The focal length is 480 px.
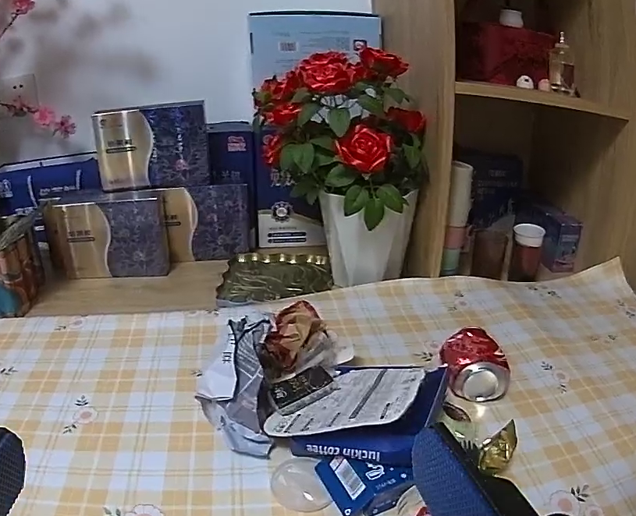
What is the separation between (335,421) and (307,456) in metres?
0.07

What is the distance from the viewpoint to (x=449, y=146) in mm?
722

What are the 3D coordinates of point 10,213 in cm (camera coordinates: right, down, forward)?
(-66.3, -11.0, 89.3)

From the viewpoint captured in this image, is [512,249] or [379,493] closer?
[379,493]

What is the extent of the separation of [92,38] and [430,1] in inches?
27.31

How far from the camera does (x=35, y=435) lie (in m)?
0.45

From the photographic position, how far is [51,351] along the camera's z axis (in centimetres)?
60.2

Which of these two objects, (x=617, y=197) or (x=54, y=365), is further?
(x=617, y=197)

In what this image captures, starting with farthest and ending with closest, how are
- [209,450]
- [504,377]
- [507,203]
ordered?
[507,203]
[504,377]
[209,450]

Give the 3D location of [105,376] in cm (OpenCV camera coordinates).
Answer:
(-26.9, 15.3, 56.0)

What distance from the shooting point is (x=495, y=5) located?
0.90 metres

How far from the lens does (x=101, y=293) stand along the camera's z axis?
829 mm

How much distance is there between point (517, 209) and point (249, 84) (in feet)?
2.24

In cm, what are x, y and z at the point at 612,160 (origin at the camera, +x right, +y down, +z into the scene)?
(60.7, -20.1, 82.6)

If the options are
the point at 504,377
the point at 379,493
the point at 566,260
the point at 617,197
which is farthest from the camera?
the point at 566,260

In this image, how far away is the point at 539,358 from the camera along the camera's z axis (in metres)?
0.64

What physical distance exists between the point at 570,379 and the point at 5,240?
0.93m

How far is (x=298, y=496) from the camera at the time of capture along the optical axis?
414mm

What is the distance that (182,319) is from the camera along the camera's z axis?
0.70 m

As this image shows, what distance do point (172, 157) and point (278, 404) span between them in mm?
564

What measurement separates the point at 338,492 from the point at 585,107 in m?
0.74

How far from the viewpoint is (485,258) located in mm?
913
